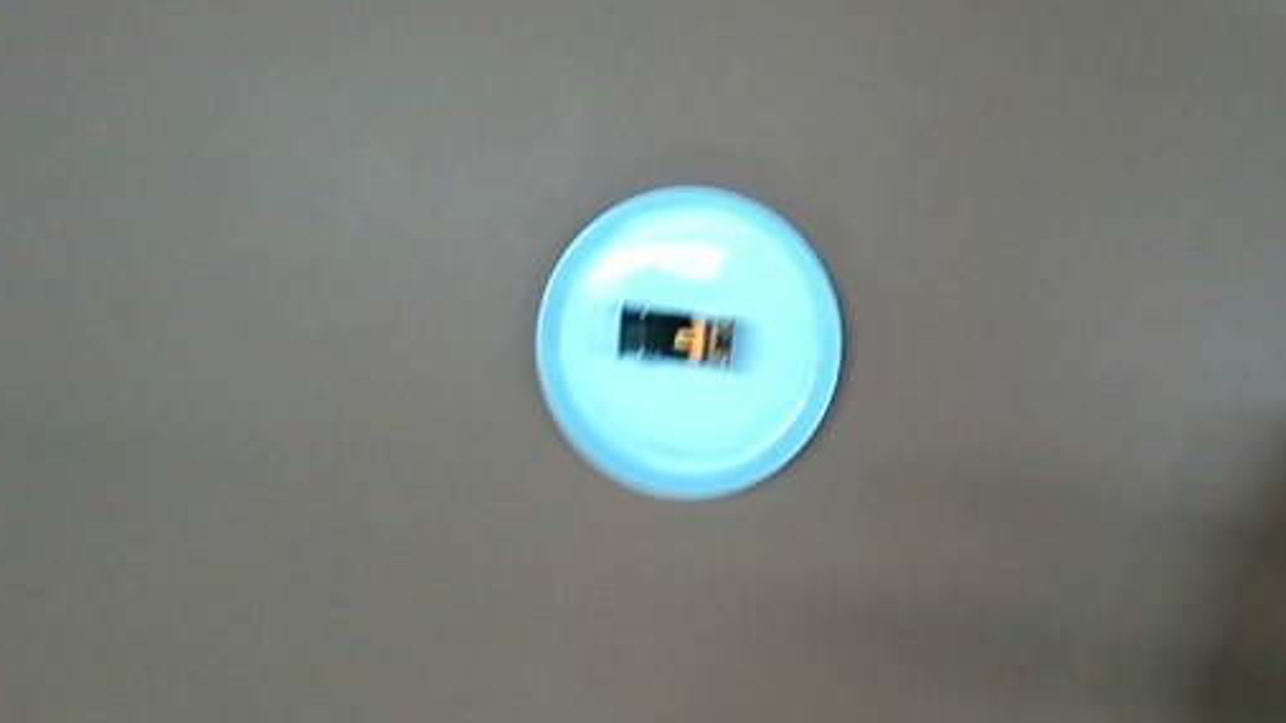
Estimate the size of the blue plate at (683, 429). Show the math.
Real size ~ 18.8 cm
Edge pixels: (581, 452), (798, 235)
Size in pixels = sqrt((798 - 581)**2 + (452 - 235)**2) = 307 px
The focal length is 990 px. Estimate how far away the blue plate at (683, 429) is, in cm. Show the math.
Distance = focal length * real size / size in pixels = 990 * 18.8 / 307 = 60.6 cm
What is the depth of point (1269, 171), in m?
0.59
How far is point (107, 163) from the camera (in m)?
0.60
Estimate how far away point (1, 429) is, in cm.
62.8
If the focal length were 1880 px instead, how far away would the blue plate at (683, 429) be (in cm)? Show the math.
Distance = focal length * real size / size in pixels = 1880 * 18.8 / 307 = 115.1 cm
